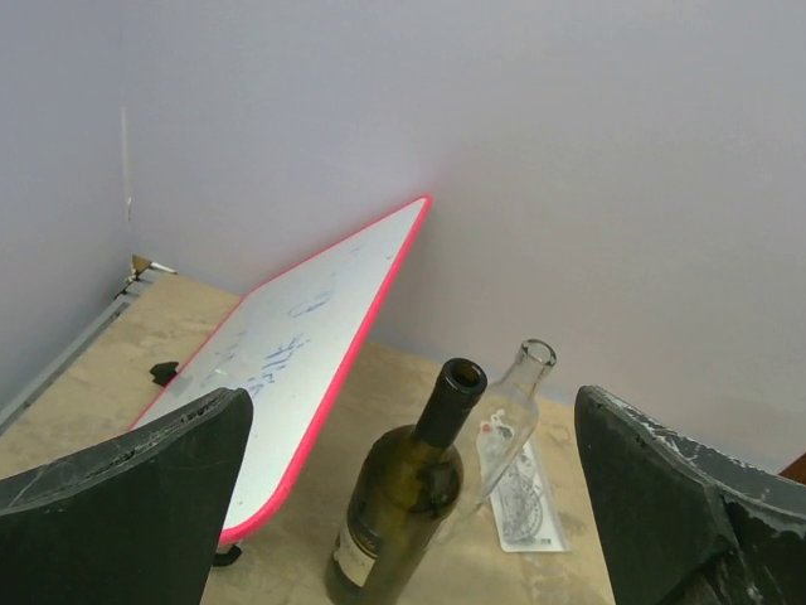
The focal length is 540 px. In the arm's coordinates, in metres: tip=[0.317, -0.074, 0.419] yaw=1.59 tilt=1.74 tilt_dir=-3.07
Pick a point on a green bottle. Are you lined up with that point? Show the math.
Green bottle: at (401, 504)
Where the gripper would land if lowered vertically: below the picture
Offset right in the picture ~ 0.049 m
Offset up in the picture ~ 0.109 m
Picture right, in the arm's axes = (cos(yaw), sin(yaw)) = (cos(1.59), sin(1.59)) = (-0.019, 1.000)
Picture up, in the arm's axes = (-sin(yaw), cos(yaw)) = (-1.000, -0.019)
Move = offset right * picture right + offset up * picture up = 0.049 * (-0.019, 1.000) + 0.109 * (-1.000, -0.019) = (-0.110, 0.047) m
Target = tip + move = (0.317, -0.074) + (-0.110, 0.047) = (0.207, -0.027) m
Length of the move = sqrt((-0.110)**2 + 0.047**2) = 0.120 m
Lined up (within 0.02 m)? 0.120 >= 0.02, so no
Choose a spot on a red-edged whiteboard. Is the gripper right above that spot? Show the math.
Red-edged whiteboard: at (300, 340)
Where the gripper would land if lowered vertically: below the picture
Offset right in the picture ~ -0.045 m
Offset up in the picture ~ 0.224 m
Picture right, in the arm's axes = (cos(yaw), sin(yaw)) = (cos(1.59), sin(1.59)) = (-0.019, 1.000)
Picture up, in the arm's axes = (-sin(yaw), cos(yaw)) = (-1.000, -0.019)
Move = offset right * picture right + offset up * picture up = -0.045 * (-0.019, 1.000) + 0.224 * (-1.000, -0.019) = (-0.223, -0.049) m
Target = tip + move = (0.317, -0.074) + (-0.223, -0.049) = (0.094, -0.123) m
Length of the move = sqrt((-0.223)**2 + (-0.049)**2) = 0.228 m
Lined up (within 0.02 m)? 0.228 >= 0.02, so no
